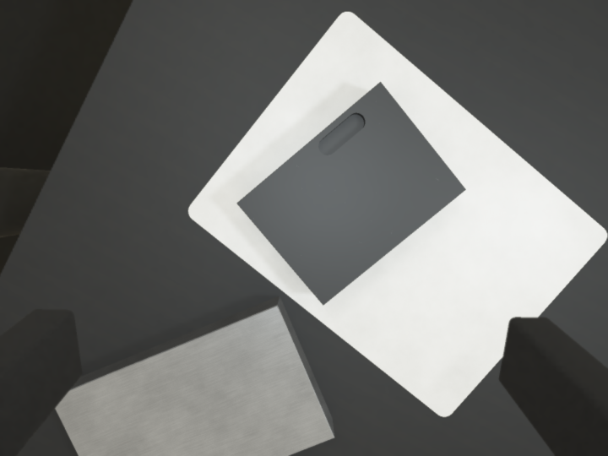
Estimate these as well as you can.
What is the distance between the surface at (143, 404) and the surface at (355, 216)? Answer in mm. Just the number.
269
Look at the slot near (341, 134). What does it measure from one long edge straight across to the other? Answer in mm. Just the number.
16
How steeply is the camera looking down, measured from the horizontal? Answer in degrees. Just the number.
84
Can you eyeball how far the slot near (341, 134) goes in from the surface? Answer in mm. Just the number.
8
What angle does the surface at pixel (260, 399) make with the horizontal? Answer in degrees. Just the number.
0
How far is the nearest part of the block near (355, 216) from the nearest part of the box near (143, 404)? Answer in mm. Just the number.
34
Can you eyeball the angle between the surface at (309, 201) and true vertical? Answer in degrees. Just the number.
90
